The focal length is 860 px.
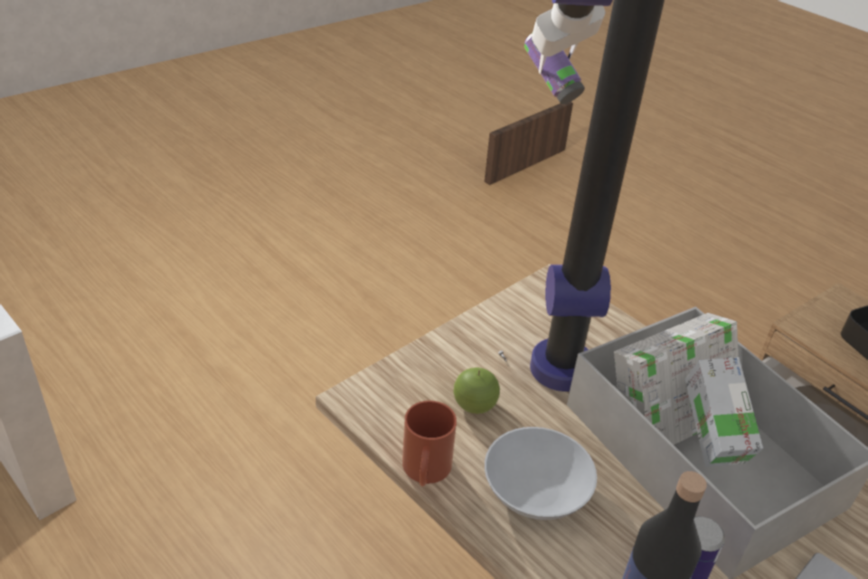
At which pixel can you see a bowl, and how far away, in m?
(540, 472), 1.349 m

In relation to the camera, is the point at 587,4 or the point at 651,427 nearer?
the point at 651,427

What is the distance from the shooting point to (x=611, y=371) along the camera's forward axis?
147.4cm

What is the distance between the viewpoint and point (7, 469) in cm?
233.4

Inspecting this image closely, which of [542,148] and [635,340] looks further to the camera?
[542,148]

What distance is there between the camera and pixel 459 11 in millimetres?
5090

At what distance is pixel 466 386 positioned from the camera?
140.4cm

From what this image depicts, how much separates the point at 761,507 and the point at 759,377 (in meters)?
0.214

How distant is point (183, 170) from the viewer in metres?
3.578

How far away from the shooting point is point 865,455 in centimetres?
127.5

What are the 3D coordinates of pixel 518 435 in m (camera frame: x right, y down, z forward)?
(0.133, 0.229, 1.357)

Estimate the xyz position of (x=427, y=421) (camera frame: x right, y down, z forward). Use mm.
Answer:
(-11, 205, 1346)

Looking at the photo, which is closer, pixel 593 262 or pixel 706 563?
pixel 706 563

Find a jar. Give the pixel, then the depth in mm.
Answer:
[557,73], 1656 mm

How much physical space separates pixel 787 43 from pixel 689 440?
4.265m

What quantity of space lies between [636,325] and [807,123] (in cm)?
309.4

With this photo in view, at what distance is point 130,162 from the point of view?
11.821 feet

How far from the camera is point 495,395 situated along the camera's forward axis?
1409 millimetres

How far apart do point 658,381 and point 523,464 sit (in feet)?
0.810
